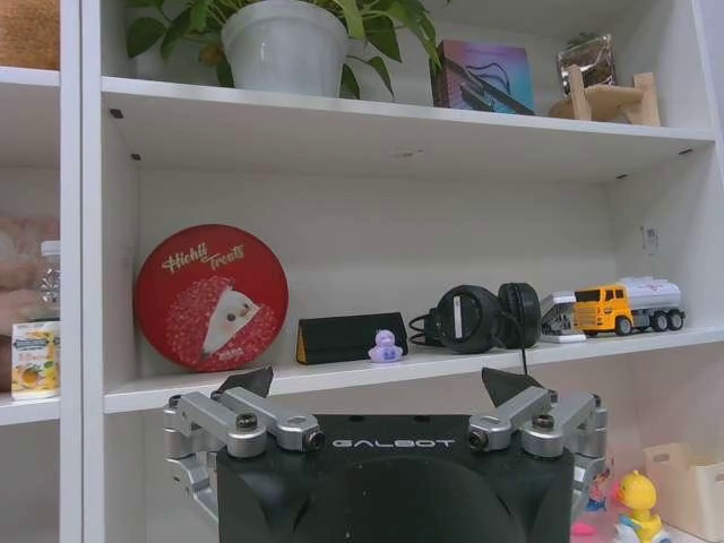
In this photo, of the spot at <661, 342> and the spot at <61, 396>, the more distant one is the spot at <661, 342>.
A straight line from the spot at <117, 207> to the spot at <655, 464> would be ninety-eight centimetres long.
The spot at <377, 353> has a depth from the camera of fifty-nine centimetres.
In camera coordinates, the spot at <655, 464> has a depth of eighty centimetres.
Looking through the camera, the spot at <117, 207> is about fifty-four centimetres away.
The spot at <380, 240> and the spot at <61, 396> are fifty-four centimetres apart.
